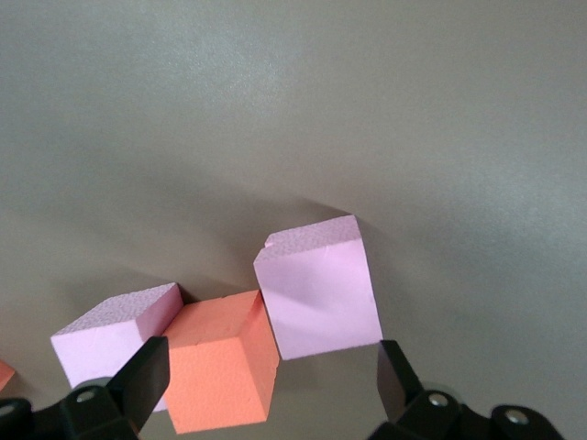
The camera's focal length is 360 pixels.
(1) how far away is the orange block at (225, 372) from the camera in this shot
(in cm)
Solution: 20.9 cm
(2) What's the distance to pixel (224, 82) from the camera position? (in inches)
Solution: 9.0 in
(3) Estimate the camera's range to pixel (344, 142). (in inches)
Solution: 9.1 in
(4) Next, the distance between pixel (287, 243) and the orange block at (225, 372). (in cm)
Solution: 8.5 cm
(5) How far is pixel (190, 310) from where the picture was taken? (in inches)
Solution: 10.1 in
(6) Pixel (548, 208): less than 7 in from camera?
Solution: no
